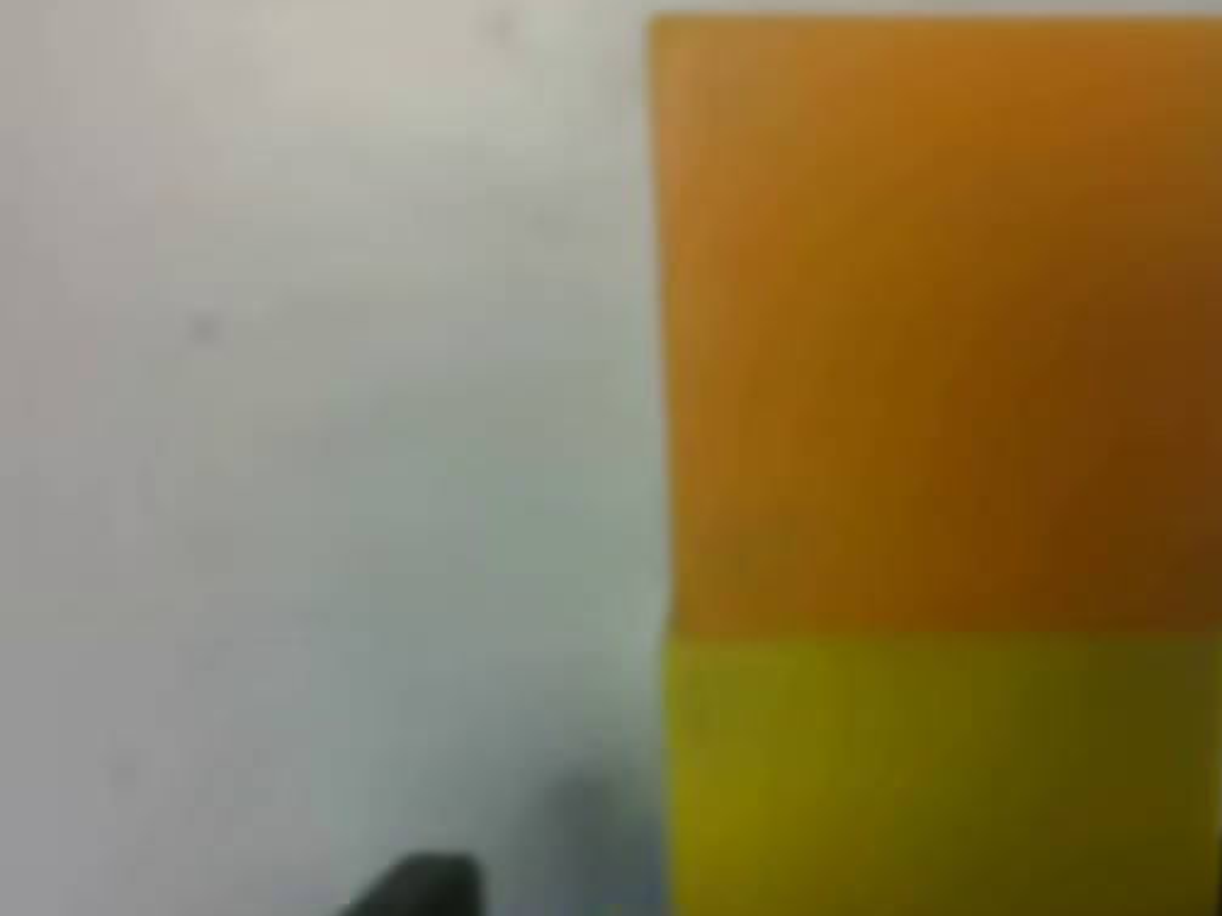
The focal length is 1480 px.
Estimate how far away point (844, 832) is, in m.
0.111
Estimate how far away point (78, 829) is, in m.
0.147
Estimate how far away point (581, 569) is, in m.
0.142
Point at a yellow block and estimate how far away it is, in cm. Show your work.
Position in the image: (844, 858)
Edge pixels: (673, 880), (1214, 876)
Size in the image = √((1214 − 673)² + (880 − 876)²) = 541 px
Physical size ≈ 4.2 cm
Distance = focal length × physical size ÷ size in the image = 1480 × 4.2 ÷ 541 = 11.5 cm
